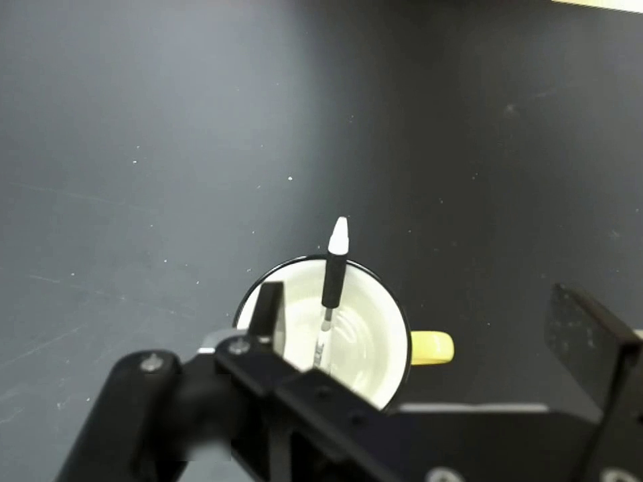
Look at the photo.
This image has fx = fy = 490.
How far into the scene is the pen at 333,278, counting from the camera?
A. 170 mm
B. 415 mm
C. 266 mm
C.
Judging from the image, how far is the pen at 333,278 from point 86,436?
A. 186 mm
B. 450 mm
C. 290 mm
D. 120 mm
A.
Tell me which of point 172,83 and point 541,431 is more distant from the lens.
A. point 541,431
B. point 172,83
B.
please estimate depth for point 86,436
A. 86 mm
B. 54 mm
A.
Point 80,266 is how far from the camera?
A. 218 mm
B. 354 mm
B.
